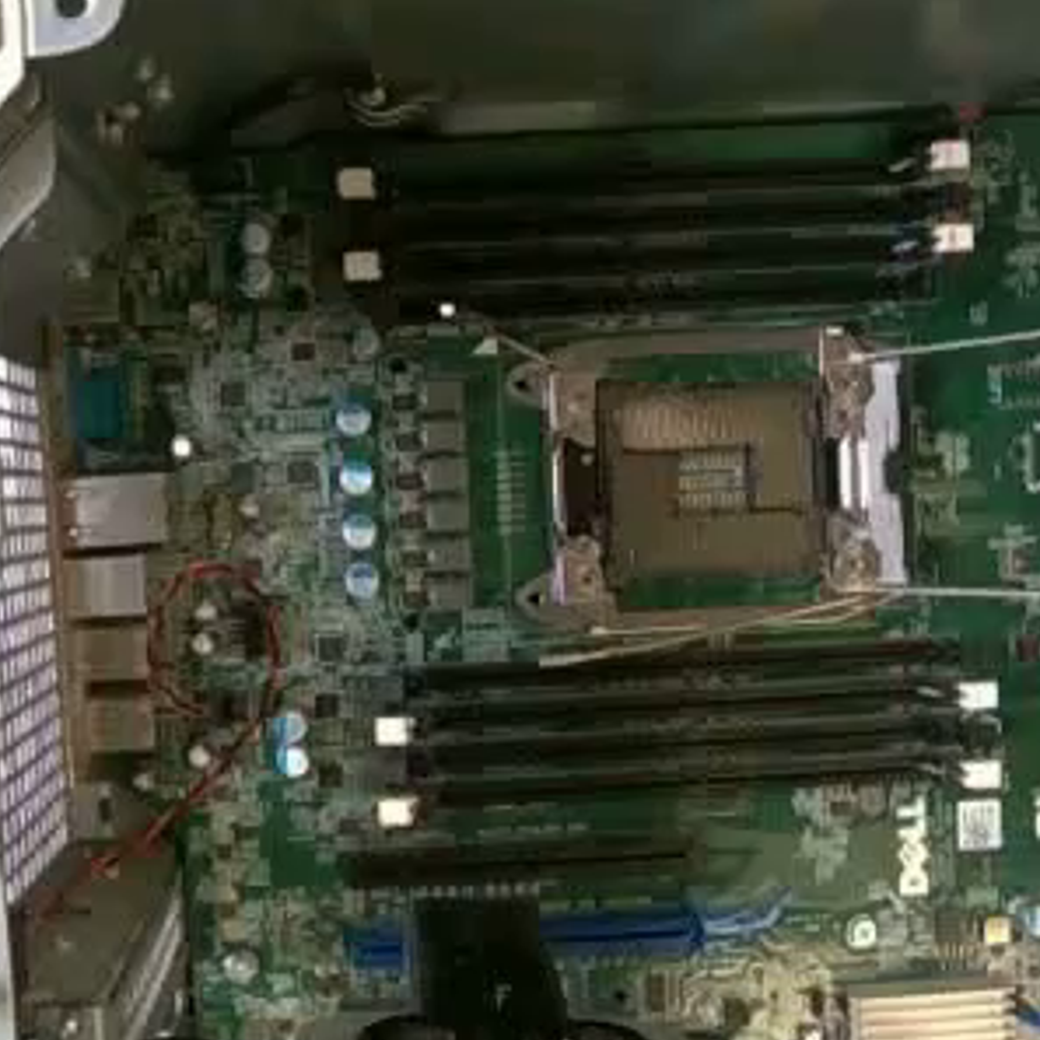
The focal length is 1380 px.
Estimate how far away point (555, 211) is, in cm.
35.2
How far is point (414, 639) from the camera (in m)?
0.358
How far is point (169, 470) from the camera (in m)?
0.349
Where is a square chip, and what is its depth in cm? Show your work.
Location: (709, 463)
Opposite edges: (604, 485), (817, 473)
Size in the image = sqrt((817 - 604)^2 + (485 - 473)^2) = 213 px
Real size: about 5.5 cm
Distance = focal length * real size / size in the image = 1380 * 5.5 / 213 = 35.6 cm
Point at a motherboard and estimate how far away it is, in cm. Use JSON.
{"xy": [593, 523], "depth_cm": 35.6}
